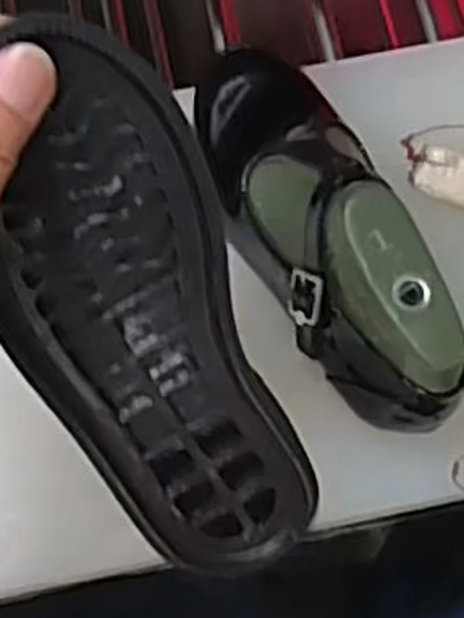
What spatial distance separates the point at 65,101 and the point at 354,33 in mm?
682

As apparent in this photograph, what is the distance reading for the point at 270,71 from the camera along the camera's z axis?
49.7cm

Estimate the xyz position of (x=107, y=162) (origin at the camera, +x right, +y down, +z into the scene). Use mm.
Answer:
(-41, -49, 330)

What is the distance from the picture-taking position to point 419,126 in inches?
20.00

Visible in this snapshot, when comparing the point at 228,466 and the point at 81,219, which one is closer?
the point at 81,219

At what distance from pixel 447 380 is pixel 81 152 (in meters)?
0.177

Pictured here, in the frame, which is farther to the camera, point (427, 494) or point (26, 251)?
point (427, 494)

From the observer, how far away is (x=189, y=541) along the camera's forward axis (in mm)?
387

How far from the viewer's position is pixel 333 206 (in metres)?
0.417

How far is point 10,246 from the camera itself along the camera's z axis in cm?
33.8

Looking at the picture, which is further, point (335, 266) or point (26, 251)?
point (335, 266)

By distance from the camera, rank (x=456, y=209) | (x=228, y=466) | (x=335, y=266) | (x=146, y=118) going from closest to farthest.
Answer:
(x=146, y=118) → (x=228, y=466) → (x=335, y=266) → (x=456, y=209)

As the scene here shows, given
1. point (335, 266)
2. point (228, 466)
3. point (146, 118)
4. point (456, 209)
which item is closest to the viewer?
point (146, 118)

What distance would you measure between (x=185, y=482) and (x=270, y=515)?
0.041 meters

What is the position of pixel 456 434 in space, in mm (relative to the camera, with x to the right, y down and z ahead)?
(107, 59, 464)

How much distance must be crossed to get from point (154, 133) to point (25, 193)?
48 millimetres

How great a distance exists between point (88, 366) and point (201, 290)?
4.9cm

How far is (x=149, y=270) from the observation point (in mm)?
347

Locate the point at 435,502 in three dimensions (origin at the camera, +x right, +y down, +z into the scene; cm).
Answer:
(9.4, 8.9, 45.1)

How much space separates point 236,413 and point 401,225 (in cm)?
10.9

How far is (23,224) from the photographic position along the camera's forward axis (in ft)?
1.102

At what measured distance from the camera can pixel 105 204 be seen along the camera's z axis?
1.102 feet

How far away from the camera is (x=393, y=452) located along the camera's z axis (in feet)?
1.537
